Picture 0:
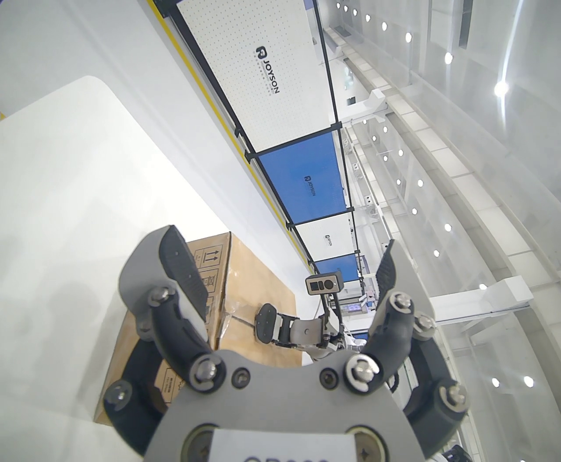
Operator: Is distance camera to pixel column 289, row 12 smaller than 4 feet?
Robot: No.
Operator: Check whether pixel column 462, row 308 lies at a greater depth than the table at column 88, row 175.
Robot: Yes.
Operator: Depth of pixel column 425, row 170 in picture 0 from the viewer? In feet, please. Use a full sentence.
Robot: In camera coordinates, pixel column 425, row 170 in picture 0 has a depth of 17.9 feet.
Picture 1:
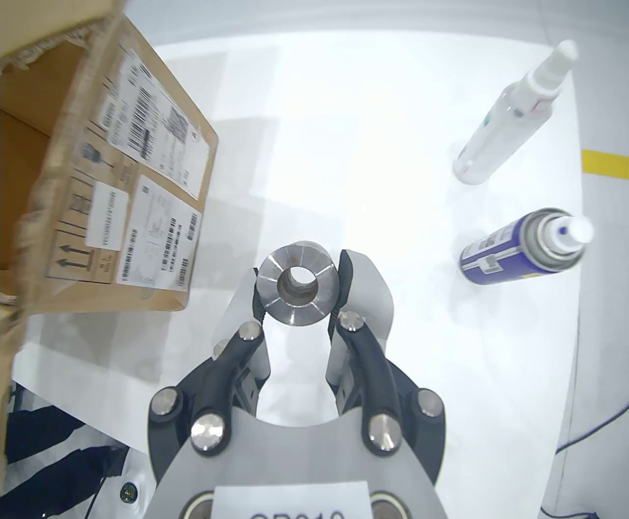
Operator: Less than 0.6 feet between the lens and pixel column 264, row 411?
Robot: No.
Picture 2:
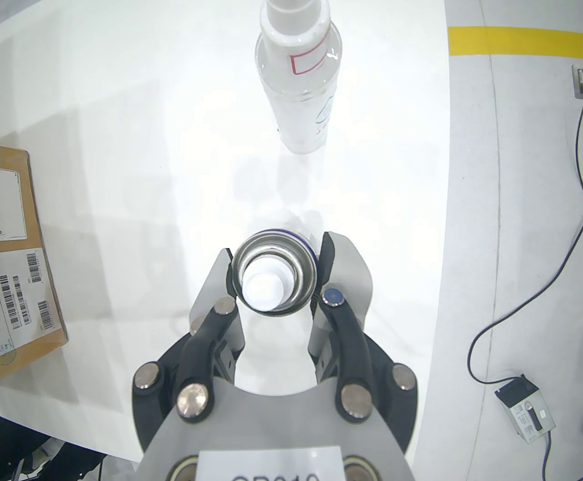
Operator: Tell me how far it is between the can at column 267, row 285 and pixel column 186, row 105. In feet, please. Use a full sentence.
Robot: distance from the can at column 267, row 285 to pixel column 186, row 105 is roughly 0.6 feet
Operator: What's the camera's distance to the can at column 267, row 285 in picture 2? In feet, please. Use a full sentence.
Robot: Looking through the camera, the can at column 267, row 285 in picture 2 is about 0.3 feet away.
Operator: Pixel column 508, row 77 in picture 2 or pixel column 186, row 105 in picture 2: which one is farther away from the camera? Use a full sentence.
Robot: Of pixel column 508, row 77 in picture 2 and pixel column 186, row 105 in picture 2, the one with the larger depth is pixel column 508, row 77 in picture 2.
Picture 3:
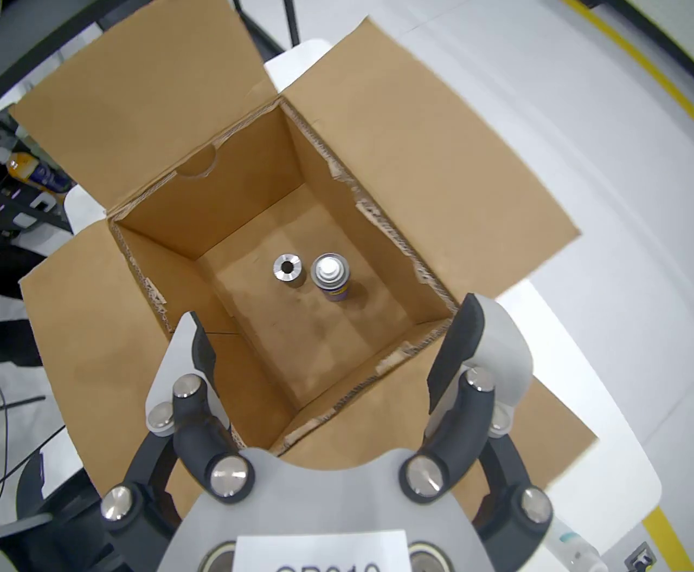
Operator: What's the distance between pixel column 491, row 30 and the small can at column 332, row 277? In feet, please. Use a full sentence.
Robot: A straight line from pixel column 491, row 30 to the small can at column 332, row 277 would be 5.9 feet long.
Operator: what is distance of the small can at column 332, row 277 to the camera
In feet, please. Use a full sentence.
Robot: From the lens, the small can at column 332, row 277 is about 1.0 feet away.
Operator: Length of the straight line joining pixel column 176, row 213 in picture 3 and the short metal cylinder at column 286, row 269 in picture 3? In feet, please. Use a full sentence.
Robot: Between pixel column 176, row 213 in picture 3 and the short metal cylinder at column 286, row 269 in picture 3, the distance is 0.5 feet.
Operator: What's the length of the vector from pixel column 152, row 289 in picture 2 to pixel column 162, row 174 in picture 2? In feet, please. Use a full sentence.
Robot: A straight line from pixel column 152, row 289 in picture 2 to pixel column 162, row 174 in picture 2 would be 0.4 feet long.
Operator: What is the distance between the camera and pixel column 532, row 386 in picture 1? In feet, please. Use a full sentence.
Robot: Pixel column 532, row 386 in picture 1 has a depth from the camera of 0.7 feet.
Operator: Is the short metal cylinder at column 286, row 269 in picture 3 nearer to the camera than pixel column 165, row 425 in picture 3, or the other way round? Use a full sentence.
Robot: From the camera's viewpoint, the closer of pixel column 165, row 425 in picture 3 and the short metal cylinder at column 286, row 269 in picture 3 is pixel column 165, row 425 in picture 3.
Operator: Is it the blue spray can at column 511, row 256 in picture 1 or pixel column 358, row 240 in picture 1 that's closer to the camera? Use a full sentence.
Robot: From the camera's viewpoint, the closer of the blue spray can at column 511, row 256 in picture 1 and pixel column 358, row 240 in picture 1 is the blue spray can at column 511, row 256 in picture 1.
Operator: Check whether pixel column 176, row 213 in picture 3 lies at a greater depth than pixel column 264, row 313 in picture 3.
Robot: No.
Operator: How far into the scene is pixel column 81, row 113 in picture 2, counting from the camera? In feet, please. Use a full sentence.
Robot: The camera is separated from pixel column 81, row 113 in picture 2 by 0.7 feet.
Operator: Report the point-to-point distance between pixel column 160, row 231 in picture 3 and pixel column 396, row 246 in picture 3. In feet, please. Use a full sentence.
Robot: The straight-line distance between pixel column 160, row 231 in picture 3 and pixel column 396, row 246 in picture 3 is 1.0 feet.
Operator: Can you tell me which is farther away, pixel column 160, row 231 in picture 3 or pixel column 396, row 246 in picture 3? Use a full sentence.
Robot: Measured from the camera, the farther of pixel column 160, row 231 in picture 3 and pixel column 396, row 246 in picture 3 is pixel column 160, row 231 in picture 3.
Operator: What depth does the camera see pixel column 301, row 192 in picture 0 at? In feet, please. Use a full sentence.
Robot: Pixel column 301, row 192 in picture 0 is at a depth of 9.8 feet.
